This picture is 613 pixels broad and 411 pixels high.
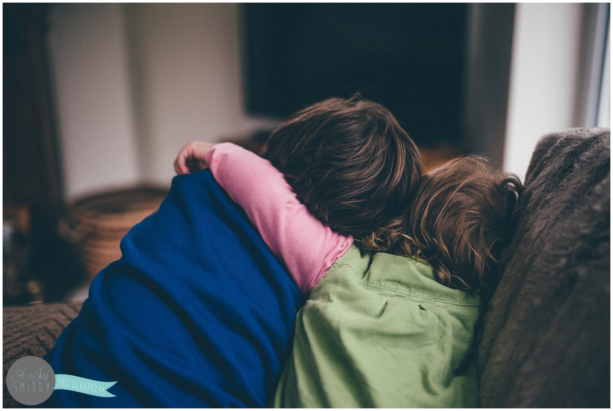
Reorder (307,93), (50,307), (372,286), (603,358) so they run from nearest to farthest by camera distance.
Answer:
(603,358)
(372,286)
(50,307)
(307,93)

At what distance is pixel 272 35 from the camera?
1922 mm

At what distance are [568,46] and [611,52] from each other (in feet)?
0.64

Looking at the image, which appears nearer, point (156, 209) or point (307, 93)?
point (156, 209)

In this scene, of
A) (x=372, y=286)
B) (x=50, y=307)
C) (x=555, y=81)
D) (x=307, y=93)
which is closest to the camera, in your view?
(x=372, y=286)

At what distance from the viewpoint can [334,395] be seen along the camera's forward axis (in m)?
0.43

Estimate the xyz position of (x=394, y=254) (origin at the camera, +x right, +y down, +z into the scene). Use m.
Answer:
(0.13, 0.07, 0.55)

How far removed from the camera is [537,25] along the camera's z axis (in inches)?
42.4

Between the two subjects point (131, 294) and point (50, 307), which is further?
point (50, 307)

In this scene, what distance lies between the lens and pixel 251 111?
6.89ft

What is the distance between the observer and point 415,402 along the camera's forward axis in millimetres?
425

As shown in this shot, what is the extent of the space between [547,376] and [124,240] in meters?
0.54

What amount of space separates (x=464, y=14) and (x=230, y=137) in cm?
129

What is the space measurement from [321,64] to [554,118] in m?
1.02

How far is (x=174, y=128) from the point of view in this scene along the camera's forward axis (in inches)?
90.2

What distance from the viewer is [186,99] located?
224 centimetres

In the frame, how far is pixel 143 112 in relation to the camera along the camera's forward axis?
2285mm

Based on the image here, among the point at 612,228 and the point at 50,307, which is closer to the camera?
the point at 612,228

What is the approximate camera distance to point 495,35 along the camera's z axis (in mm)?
1267

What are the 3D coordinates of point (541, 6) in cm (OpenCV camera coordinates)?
(69, -58, 106)

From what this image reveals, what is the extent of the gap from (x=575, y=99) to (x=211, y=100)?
5.97 feet

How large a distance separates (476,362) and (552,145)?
34 centimetres

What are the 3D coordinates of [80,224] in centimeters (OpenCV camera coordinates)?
(-83, 7, 132)
